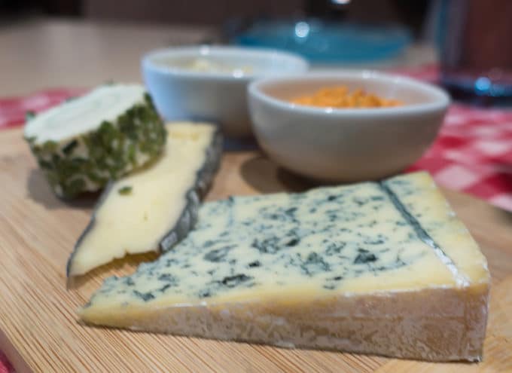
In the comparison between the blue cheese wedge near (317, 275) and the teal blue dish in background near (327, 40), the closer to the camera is the blue cheese wedge.
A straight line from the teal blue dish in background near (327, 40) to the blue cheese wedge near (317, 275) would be 37.0 centimetres long.
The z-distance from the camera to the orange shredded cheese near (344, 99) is 30.7 centimetres.
